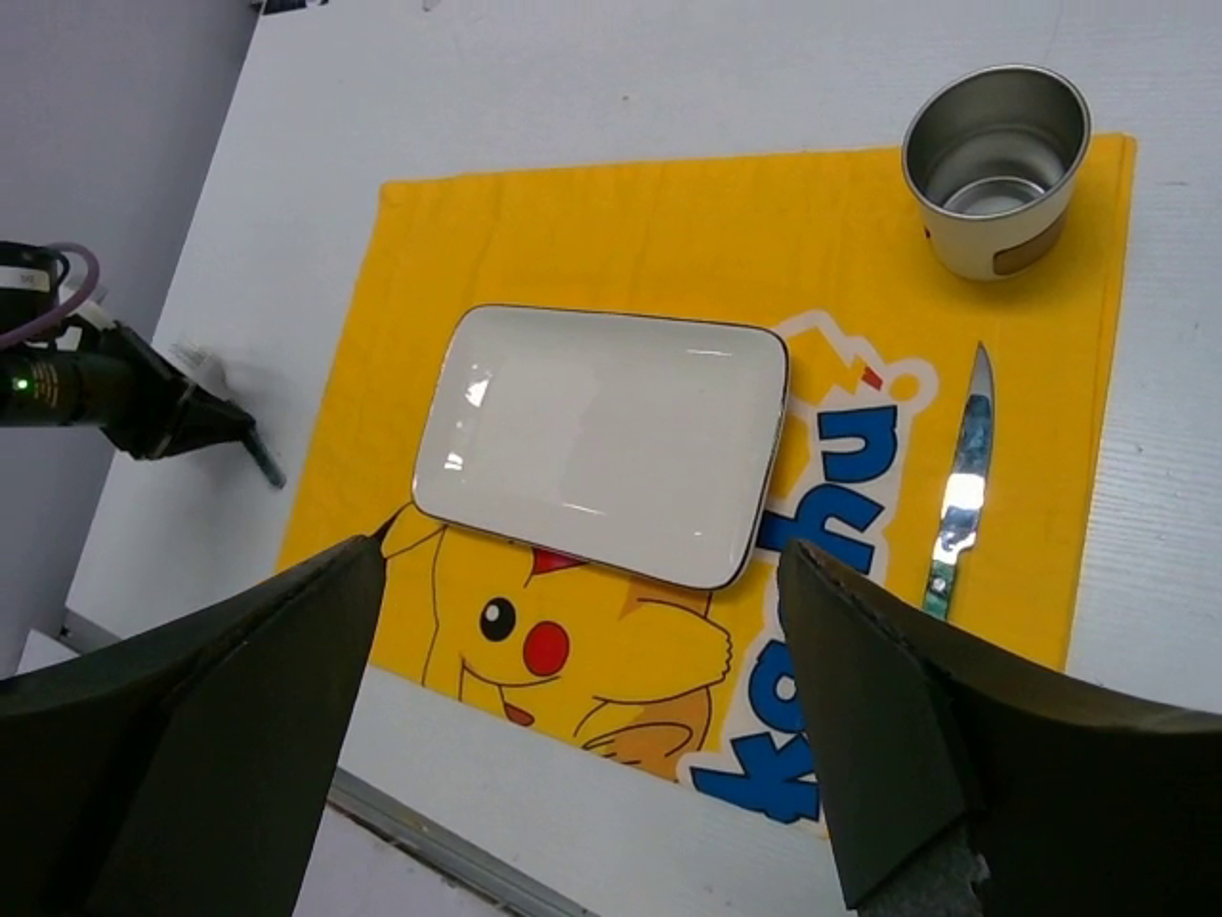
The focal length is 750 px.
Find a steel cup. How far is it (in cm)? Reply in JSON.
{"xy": [995, 148], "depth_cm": 38.2}
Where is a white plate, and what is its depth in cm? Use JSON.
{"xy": [600, 438], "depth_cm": 47.4}
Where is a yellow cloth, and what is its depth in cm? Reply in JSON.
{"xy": [804, 243], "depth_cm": 45.8}
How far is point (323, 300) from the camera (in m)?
0.66
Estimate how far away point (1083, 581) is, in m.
0.36
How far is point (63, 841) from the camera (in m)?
0.06
